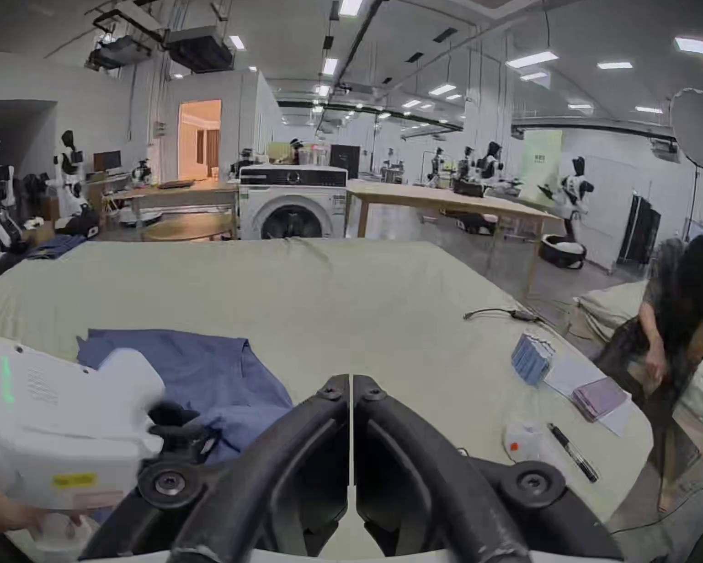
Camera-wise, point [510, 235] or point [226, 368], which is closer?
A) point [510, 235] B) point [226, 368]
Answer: B
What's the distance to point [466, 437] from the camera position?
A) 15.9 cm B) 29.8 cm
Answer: B
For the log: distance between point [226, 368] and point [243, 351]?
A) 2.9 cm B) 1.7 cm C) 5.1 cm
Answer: C
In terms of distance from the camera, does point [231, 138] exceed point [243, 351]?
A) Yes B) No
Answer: A
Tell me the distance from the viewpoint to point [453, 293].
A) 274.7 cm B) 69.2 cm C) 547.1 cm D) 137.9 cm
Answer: B
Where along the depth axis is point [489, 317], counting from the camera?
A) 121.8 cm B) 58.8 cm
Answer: B
